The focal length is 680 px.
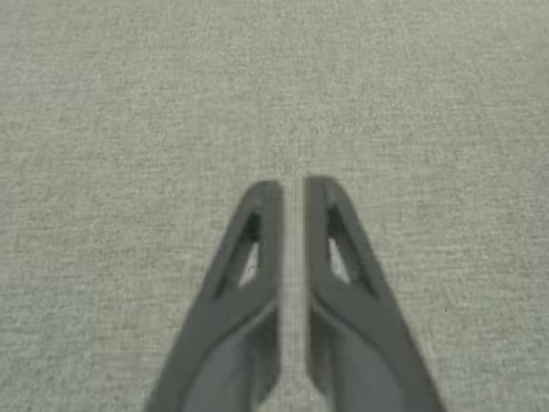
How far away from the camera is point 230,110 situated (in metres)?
0.26

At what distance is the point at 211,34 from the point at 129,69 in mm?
44

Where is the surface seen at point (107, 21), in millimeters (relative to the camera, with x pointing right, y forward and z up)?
(-81, 320, 89)

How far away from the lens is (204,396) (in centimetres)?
7.0

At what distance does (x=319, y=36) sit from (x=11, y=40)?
0.471 ft

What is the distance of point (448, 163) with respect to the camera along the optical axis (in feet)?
0.78

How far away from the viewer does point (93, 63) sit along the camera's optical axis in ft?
0.95

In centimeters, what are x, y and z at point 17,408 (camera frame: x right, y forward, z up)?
(-6.8, 18.1, -5.3)

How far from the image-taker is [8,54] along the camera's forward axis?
298mm

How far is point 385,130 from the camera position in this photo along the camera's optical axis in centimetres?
25.2

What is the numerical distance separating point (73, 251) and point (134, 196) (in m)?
0.03

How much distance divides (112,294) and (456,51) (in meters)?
0.18

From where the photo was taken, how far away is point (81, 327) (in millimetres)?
197

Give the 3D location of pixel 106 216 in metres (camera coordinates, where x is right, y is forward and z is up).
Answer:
(-0.056, 0.225, -0.004)

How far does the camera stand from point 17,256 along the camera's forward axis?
0.21m

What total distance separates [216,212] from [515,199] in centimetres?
9.9

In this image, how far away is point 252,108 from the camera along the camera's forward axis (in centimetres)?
26.3
